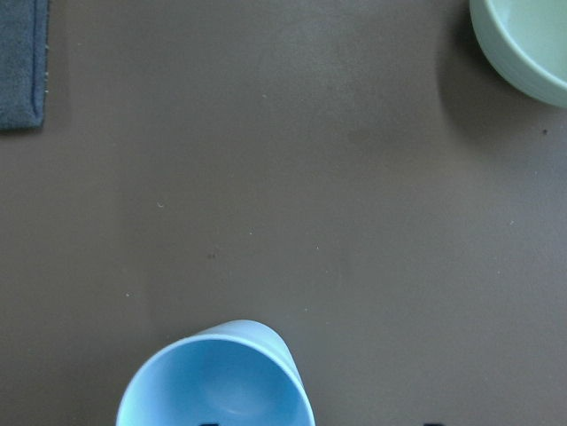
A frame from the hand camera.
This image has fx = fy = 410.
Between the surface at x=277, y=269 and the surface at x=469, y=26, how far is it in centimetres? Return JSON.
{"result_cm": 19.0}
What's the straight distance from the surface at x=527, y=178 over to the surface at x=542, y=64 in centimetres? Return JSON.
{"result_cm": 6.9}
In three-dimensional space, how far apart are the surface at x=381, y=25 and the surface at x=329, y=106 in centimetres? Return JSON.
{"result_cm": 6.1}
